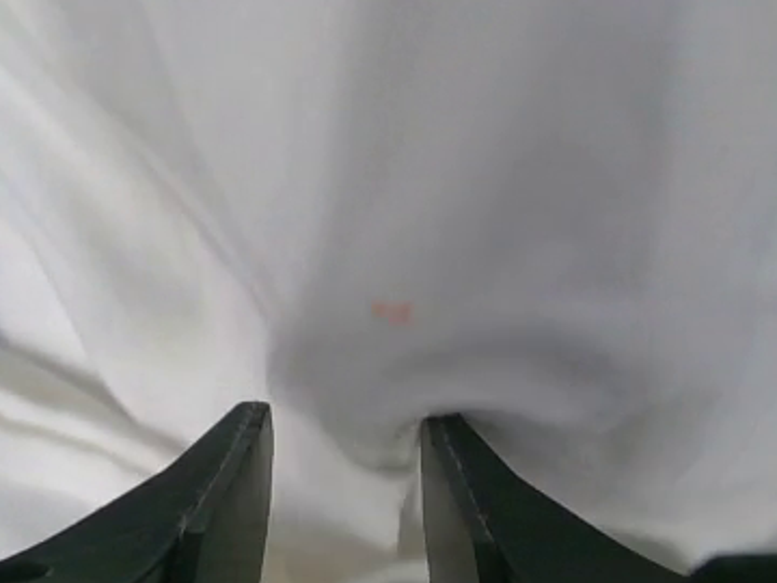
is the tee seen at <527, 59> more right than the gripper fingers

Yep

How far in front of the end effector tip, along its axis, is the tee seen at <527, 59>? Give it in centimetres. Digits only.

2.6

